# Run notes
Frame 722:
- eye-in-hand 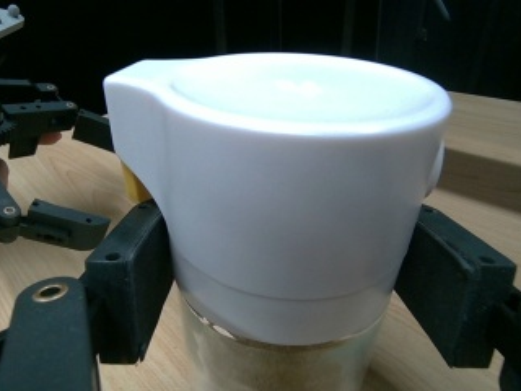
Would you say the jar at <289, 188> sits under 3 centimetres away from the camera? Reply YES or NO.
NO
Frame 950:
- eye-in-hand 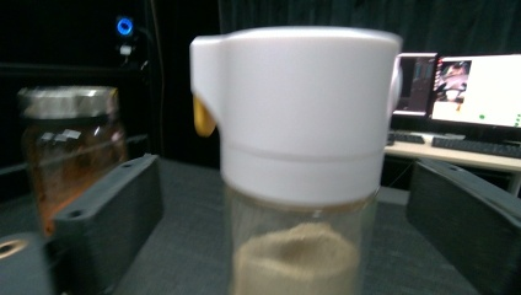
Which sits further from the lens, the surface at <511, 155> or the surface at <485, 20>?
the surface at <485, 20>
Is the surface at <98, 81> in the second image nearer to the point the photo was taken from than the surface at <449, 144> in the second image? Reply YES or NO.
YES
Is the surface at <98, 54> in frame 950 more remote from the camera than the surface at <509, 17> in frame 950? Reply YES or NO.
NO
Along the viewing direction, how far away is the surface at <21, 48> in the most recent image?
84.3 centimetres
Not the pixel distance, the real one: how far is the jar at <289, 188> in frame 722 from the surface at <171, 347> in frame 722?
17.0 centimetres
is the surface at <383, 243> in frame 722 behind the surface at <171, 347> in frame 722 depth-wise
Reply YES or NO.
NO
